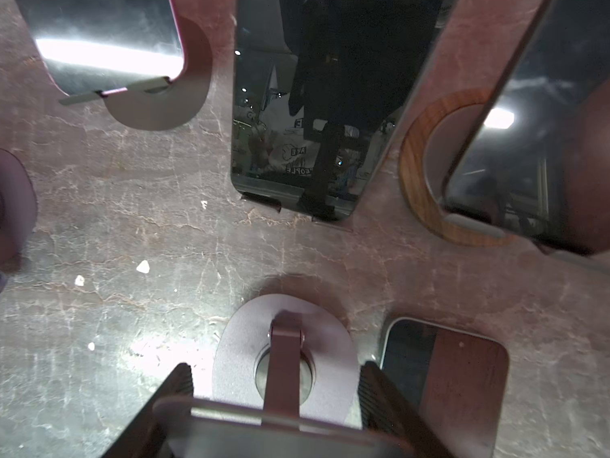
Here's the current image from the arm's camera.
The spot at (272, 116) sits 121 mm from the camera.
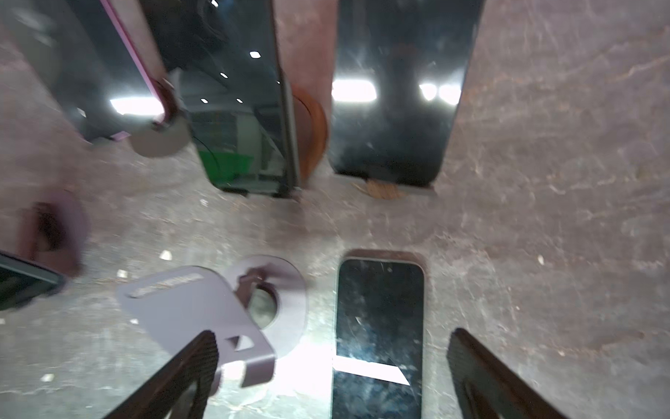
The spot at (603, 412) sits 187 mm from the camera.
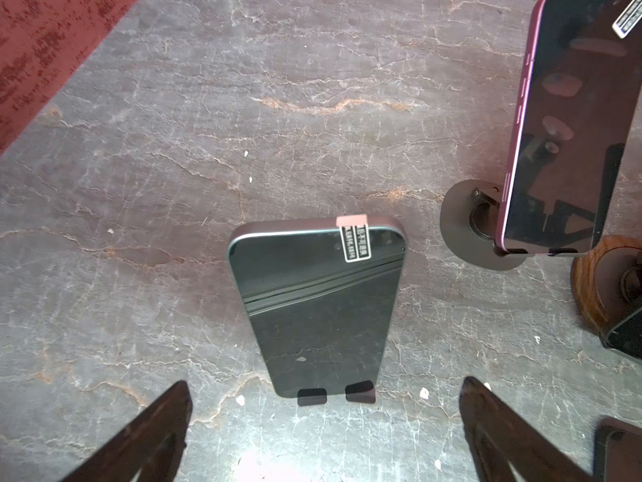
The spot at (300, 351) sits 153 mm from the camera.
